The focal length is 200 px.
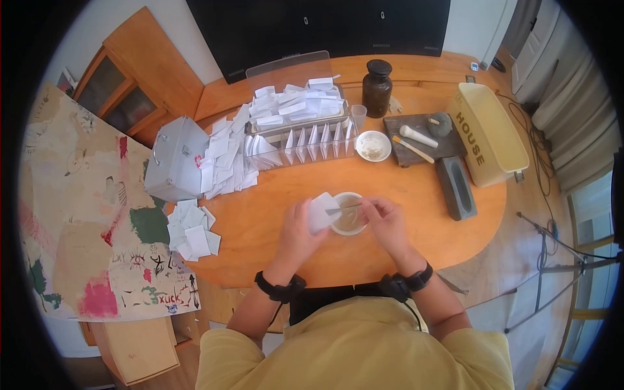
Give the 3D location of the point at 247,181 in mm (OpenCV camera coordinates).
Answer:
(-207, -45, 530)

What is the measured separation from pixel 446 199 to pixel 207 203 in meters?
0.680

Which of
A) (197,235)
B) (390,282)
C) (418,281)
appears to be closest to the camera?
(418,281)

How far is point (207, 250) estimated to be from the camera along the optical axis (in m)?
0.496

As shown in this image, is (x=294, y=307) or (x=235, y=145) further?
(x=294, y=307)

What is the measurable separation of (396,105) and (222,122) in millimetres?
588

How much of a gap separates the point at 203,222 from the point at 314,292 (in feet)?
1.310

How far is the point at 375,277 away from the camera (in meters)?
0.444

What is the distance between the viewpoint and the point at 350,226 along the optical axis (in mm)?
458

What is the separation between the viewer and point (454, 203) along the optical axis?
0.417m

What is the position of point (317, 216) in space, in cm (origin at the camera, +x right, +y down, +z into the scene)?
(-1.0, 3.6, 39.8)

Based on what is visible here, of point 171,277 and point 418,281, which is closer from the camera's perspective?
point 418,281

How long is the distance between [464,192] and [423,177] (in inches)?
4.85

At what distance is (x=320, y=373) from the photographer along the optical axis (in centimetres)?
18.9

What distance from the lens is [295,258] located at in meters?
0.355

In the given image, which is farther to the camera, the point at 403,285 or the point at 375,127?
the point at 375,127

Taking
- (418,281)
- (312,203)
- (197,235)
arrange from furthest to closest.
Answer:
(197,235) → (312,203) → (418,281)

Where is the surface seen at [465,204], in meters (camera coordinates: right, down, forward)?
(0.356, 0.016, 0.404)

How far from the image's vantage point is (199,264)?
1.604 feet

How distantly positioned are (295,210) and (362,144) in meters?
0.271

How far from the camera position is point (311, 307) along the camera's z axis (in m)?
0.594

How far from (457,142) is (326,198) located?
1.390 ft

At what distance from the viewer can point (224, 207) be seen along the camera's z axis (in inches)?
20.88
